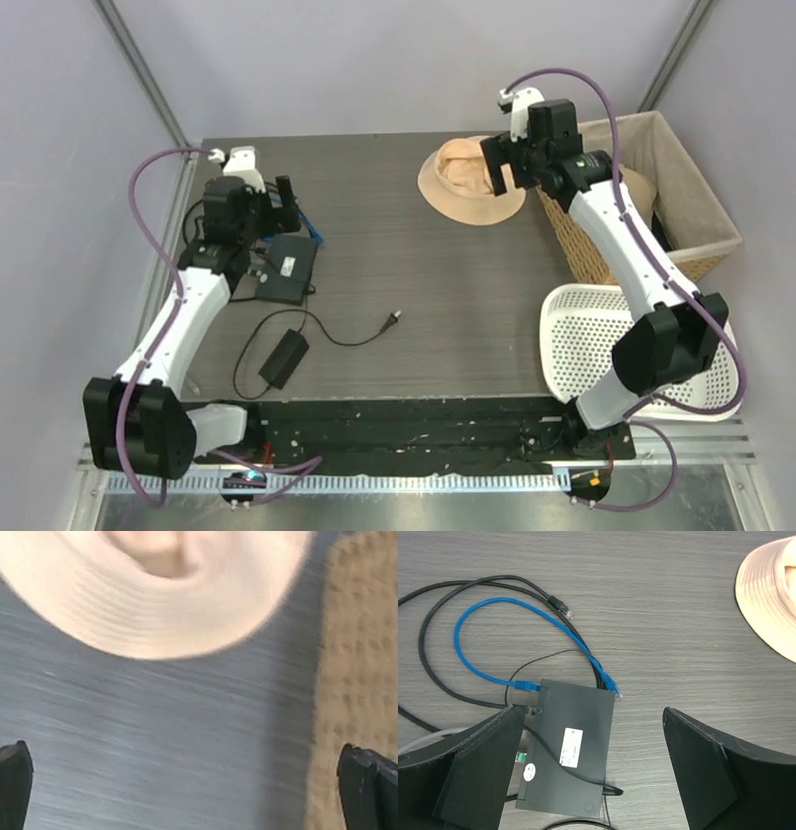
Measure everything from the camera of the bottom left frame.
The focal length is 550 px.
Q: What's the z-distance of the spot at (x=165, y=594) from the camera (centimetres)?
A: 37.1 cm
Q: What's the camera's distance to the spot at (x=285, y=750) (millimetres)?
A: 414 mm
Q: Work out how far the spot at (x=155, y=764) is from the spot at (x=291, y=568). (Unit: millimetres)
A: 178 mm
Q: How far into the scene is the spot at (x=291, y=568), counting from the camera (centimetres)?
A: 41.3 cm
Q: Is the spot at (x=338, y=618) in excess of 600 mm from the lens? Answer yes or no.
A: No
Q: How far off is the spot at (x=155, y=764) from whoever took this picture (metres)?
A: 0.393 m
